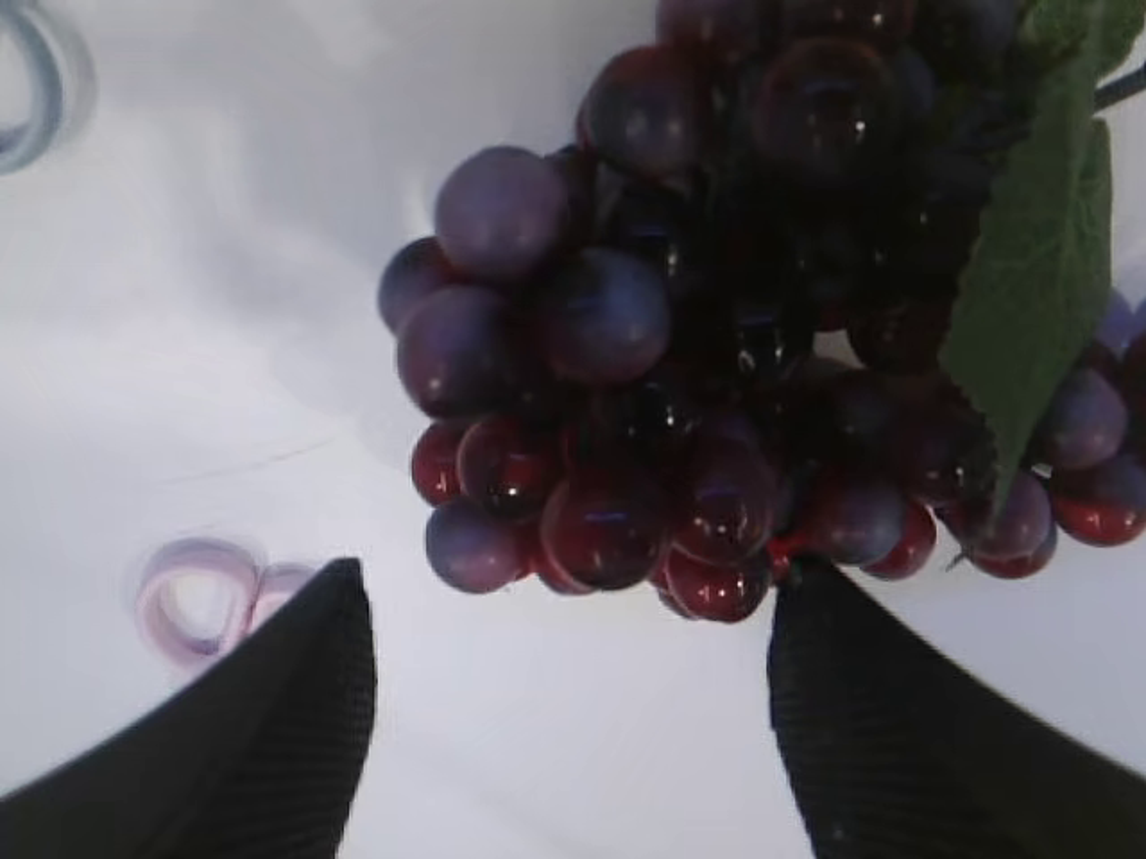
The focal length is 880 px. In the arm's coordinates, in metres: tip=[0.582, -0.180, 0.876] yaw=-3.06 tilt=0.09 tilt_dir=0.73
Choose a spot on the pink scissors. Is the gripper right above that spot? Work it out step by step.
Pink scissors: pixel (256, 591)
Where the gripper would land: (569, 563)
Error right in the image ≈ -0.079 m
Error up in the image ≈ -0.064 m
Image right, in the arm's axes = (cos(yaw), sin(yaw)) = (cos(-3.06), sin(-3.06)) = (-0.997, -0.082)
Image up, in the arm's axes = (-sin(yaw), cos(yaw)) = (0.082, -0.997)
Move = error right × image right + error up × image up = -0.079 × (-0.997, -0.082) + (-0.064) × (0.082, -0.997) = (0.074, 0.070) m
Goal = tip + move = (0.582, -0.180) + (0.074, 0.070) = (0.656, -0.110) m
Distance to move = √(0.074² + 0.070²) = 0.102 m
Lined up (within 0.02 m)? 0.102 ≥ 0.02, so no
